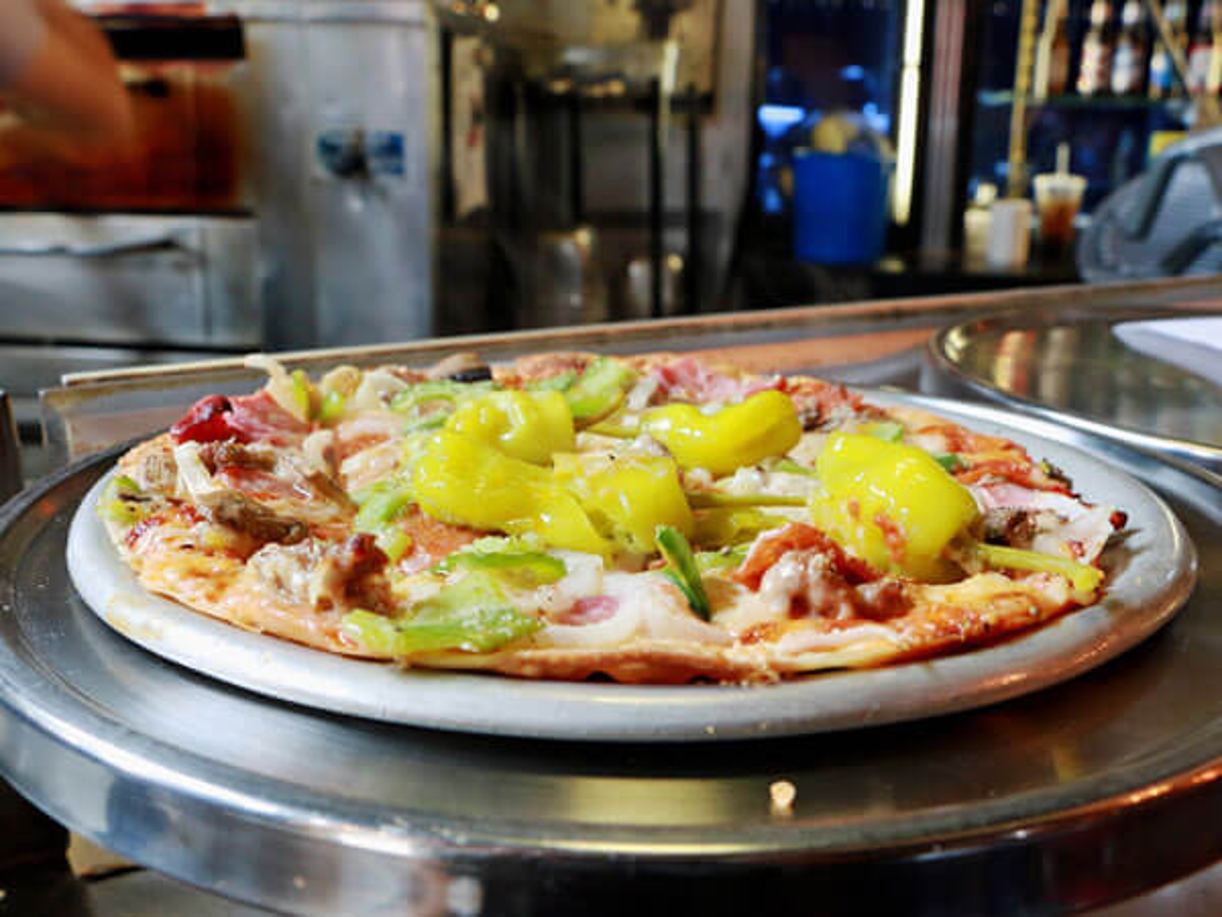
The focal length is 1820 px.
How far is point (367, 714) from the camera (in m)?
0.391
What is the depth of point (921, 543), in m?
0.469
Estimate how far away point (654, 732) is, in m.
0.383
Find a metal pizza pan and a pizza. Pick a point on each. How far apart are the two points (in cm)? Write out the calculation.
Metal pizza pan: at (671, 712), depth ≈ 38.4 cm
Pizza: at (603, 524), depth ≈ 49.1 cm
Difference across the image ≈ 3.9 cm
Depth difference = 49.1 - 38.4 = 10.7 cm
Distance = sqrt(difference across the image^2 + depth difference^2) = sqrt(3.9^2 + 10.7^2) = 11.4 cm
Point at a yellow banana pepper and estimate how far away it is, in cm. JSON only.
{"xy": [497, 494], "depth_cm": 49.7}
